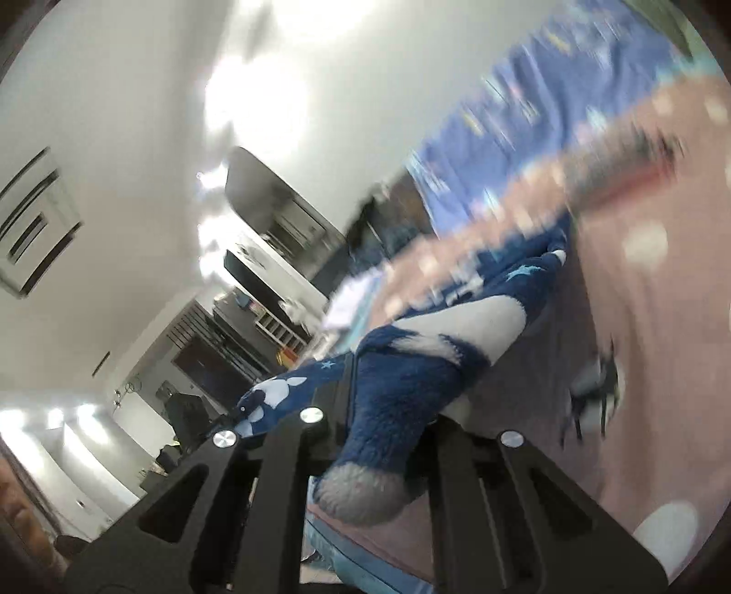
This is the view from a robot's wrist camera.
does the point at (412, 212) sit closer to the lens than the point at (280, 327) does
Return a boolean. True
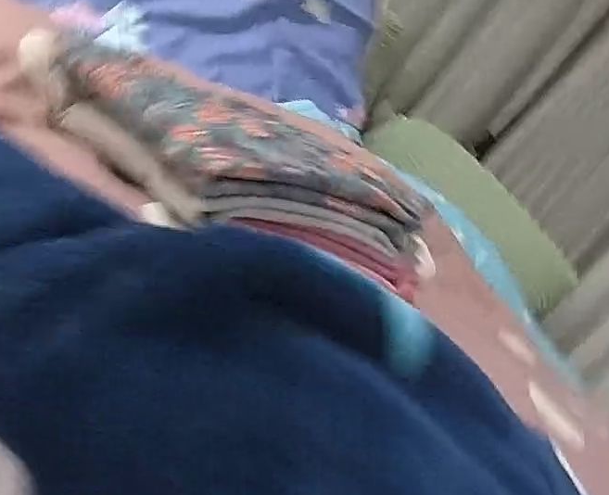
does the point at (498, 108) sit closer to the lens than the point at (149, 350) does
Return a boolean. False
